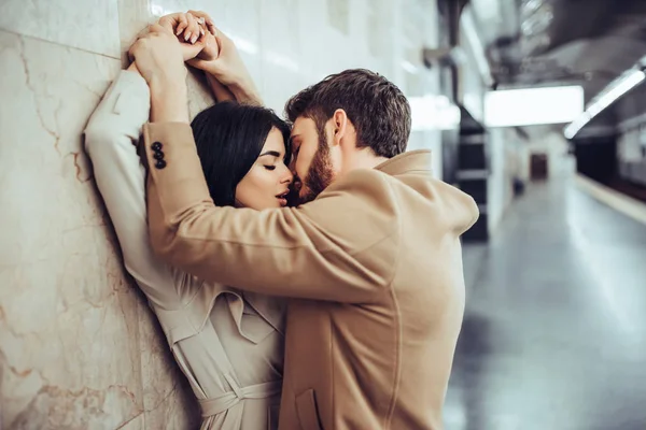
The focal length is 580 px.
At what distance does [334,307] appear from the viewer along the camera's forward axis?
1250 millimetres

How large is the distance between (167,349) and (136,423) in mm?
192

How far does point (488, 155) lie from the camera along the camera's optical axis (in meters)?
11.1

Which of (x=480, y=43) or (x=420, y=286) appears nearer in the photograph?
(x=420, y=286)

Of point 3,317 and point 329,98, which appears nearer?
point 3,317

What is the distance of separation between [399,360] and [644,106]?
22.1 m

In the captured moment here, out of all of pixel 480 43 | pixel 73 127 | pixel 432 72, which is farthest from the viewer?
pixel 480 43

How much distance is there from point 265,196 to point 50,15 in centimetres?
62

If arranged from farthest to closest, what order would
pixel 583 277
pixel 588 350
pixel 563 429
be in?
1. pixel 583 277
2. pixel 588 350
3. pixel 563 429

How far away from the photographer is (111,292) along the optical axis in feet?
4.05

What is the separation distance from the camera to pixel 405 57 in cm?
426

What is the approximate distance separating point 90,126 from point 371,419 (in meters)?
0.85

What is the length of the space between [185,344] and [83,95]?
1.96ft

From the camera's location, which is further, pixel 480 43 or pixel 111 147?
pixel 480 43

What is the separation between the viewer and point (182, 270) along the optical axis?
1.25 metres

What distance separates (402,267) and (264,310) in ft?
1.31

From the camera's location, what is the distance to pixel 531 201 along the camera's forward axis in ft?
67.6

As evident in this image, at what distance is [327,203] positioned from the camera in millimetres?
1174

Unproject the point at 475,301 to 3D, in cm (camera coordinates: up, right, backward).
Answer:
(-89, 156, -589)

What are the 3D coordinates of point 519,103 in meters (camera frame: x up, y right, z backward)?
(2.61, 4.60, -13.51)

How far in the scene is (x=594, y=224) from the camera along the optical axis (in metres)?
12.7

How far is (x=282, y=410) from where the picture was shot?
1317 mm

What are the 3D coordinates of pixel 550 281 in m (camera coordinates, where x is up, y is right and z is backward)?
(-0.77, 2.66, -6.73)
